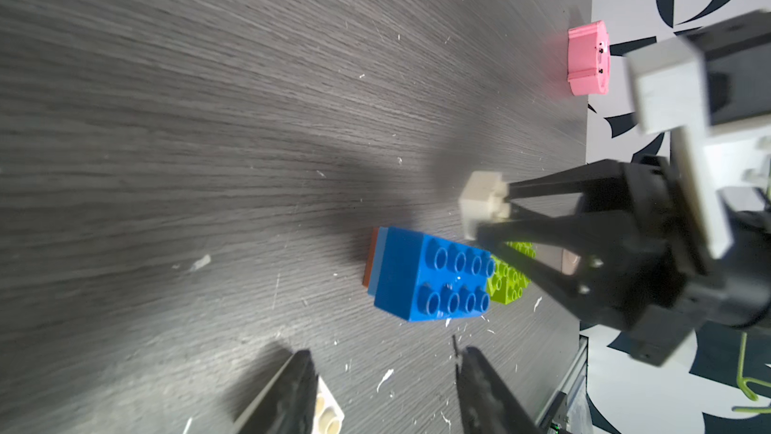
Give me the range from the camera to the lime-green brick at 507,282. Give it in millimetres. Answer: 284 millimetres from the camera.
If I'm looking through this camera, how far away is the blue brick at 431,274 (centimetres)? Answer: 15.1 centimetres.
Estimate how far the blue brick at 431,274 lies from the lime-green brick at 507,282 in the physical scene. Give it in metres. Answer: 0.165 metres or so.
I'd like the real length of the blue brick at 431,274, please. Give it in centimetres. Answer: It measures roughly 6.5 centimetres.
